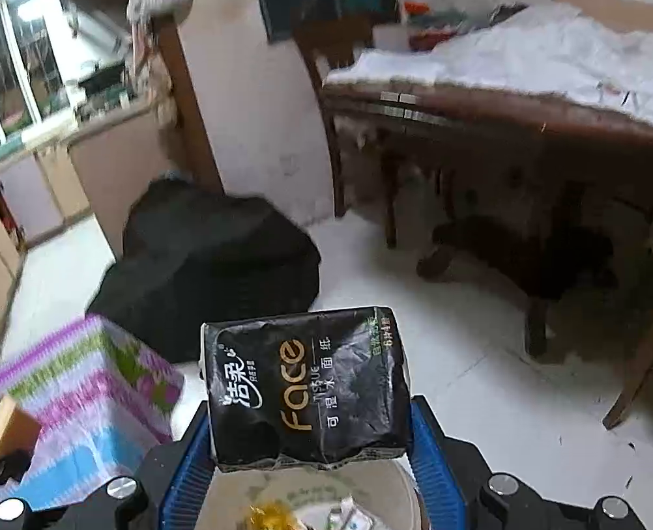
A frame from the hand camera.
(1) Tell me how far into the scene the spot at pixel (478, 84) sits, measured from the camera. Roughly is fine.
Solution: Approximately 0.62m
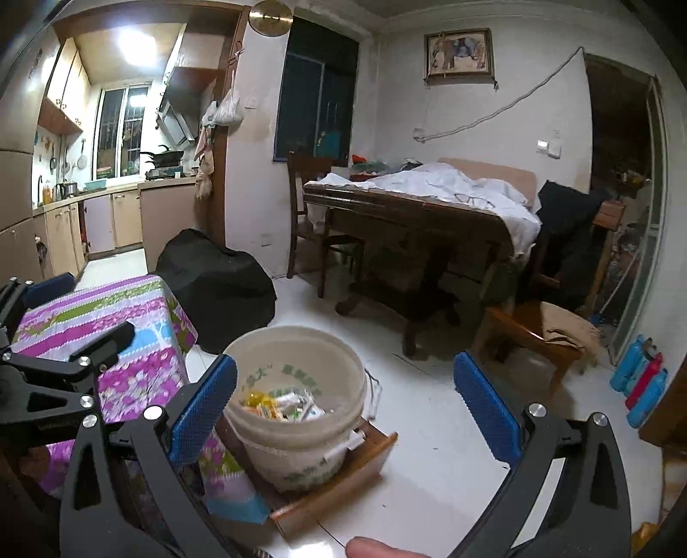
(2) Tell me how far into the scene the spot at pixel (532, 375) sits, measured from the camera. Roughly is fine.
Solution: Approximately 1.06m
